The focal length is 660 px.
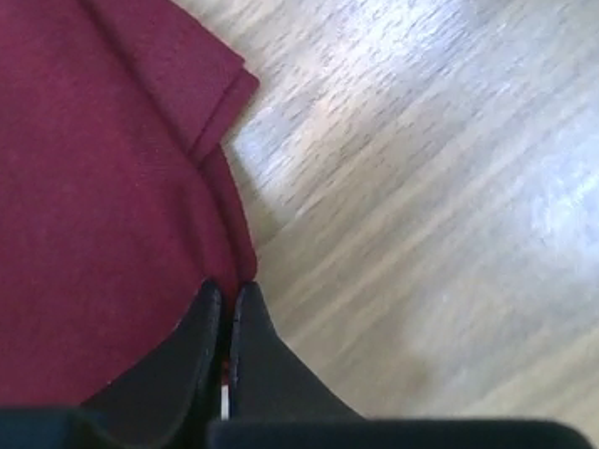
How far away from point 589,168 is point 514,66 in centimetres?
2.9

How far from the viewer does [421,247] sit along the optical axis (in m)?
0.158

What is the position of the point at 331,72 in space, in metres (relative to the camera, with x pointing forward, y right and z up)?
(0.152, 0.007, 0.035)

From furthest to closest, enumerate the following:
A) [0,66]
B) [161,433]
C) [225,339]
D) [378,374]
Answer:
[378,374], [0,66], [225,339], [161,433]

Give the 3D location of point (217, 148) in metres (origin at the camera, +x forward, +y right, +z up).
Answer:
(0.153, -0.019, 0.018)

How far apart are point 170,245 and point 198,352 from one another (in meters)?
0.053

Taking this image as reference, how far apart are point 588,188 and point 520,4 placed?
0.044 metres

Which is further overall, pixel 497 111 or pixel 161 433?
pixel 497 111

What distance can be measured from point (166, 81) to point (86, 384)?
0.253ft

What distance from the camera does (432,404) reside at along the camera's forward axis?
0.540 ft

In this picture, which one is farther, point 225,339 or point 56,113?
point 56,113

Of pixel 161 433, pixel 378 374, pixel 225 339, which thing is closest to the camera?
pixel 161 433

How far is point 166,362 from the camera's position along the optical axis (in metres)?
0.096

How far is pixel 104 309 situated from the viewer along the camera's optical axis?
156 millimetres

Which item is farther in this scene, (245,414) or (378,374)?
(378,374)

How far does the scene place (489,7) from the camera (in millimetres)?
146

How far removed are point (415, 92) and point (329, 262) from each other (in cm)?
4.4

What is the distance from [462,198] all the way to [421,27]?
40 millimetres

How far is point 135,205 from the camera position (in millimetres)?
149

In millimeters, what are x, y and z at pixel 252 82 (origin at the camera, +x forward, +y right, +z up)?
(151, -11, 33)

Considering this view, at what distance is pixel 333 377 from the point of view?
0.543 ft

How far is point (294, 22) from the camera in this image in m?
0.150

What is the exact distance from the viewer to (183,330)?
112 millimetres
